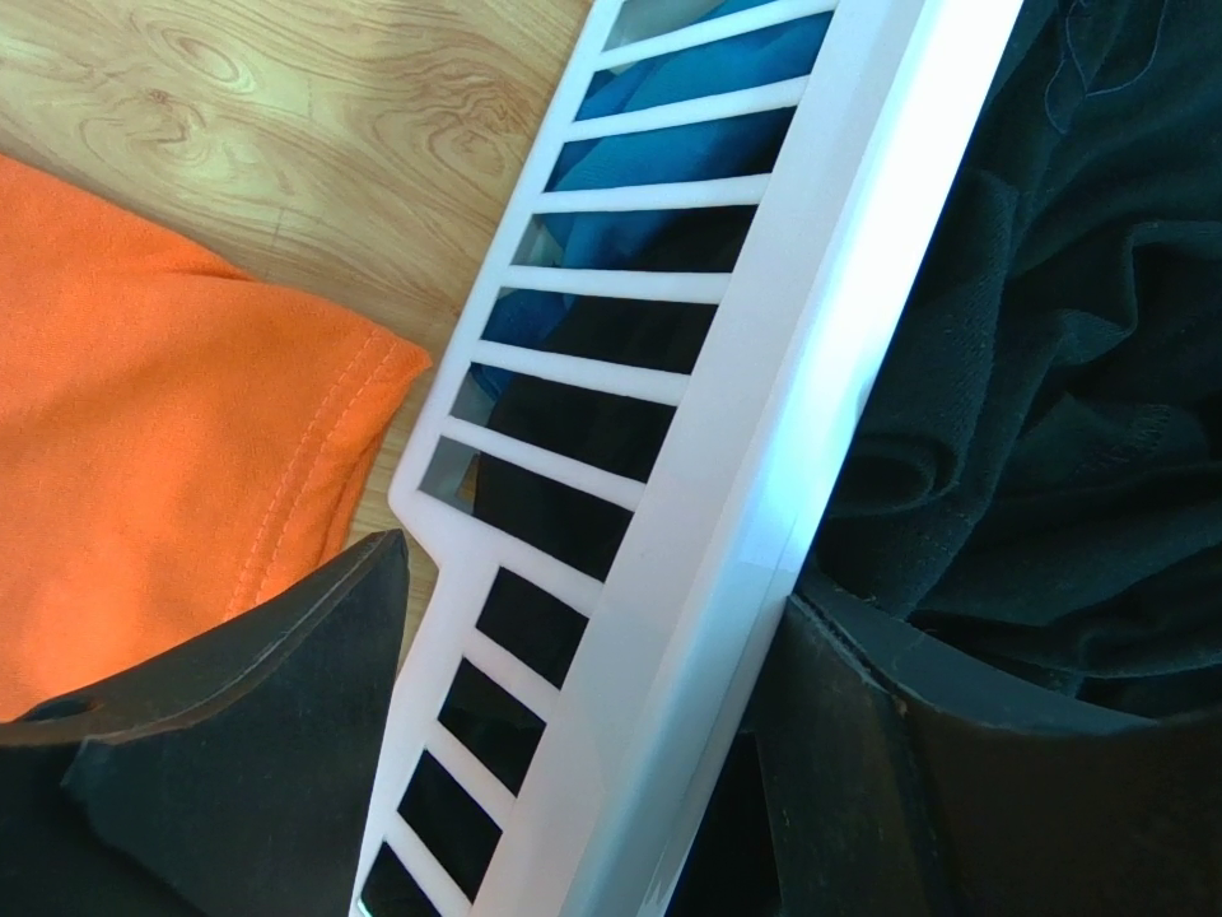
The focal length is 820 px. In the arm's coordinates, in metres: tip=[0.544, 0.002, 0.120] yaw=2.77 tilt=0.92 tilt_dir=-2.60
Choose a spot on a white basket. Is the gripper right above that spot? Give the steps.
White basket: at (642, 715)
Where the gripper would land: (420, 494)
Error right in the image ≈ -0.017 m, after correcting for the viewing angle (in raw pixels, the point is right of the landing spot)
Error up in the image ≈ -0.009 m
Image right, in the arm's axes = (cos(yaw), sin(yaw)) = (cos(2.77), sin(2.77)) = (-0.932, 0.363)
Image up, in the arm's axes = (-sin(yaw), cos(yaw)) = (-0.363, -0.932)
Move = error right × image right + error up × image up = -0.017 × (-0.932, 0.363) + (-0.009) × (-0.363, -0.932) = (0.019, 0.002) m
Target = tip + move = (0.544, 0.002) + (0.019, 0.002) = (0.563, 0.004) m
Distance to move = √(0.019² + 0.002²) = 0.019 m
Lined up (within 0.02 m)? 0.019 < 0.02, so yes
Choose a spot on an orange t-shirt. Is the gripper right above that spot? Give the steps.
Orange t-shirt: at (75, 418)
Where the gripper would land: (420, 494)
Error right in the image ≈ -0.062 m
Error up in the image ≈ 0.020 m
Image right, in the arm's axes = (cos(yaw), sin(yaw)) = (cos(2.77), sin(2.77)) = (-0.932, 0.363)
Image up, in the arm's axes = (-sin(yaw), cos(yaw)) = (-0.363, -0.932)
Move = error right × image right + error up × image up = -0.062 × (-0.932, 0.363) + 0.020 × (-0.363, -0.932) = (0.051, -0.041) m
Target = tip + move = (0.544, 0.002) + (0.051, -0.041) = (0.595, -0.039) m
Distance to move = √(0.051² + (-0.041)²) = 0.065 m
Lined up (within 0.02 m)? 0.065 ≥ 0.02, so no
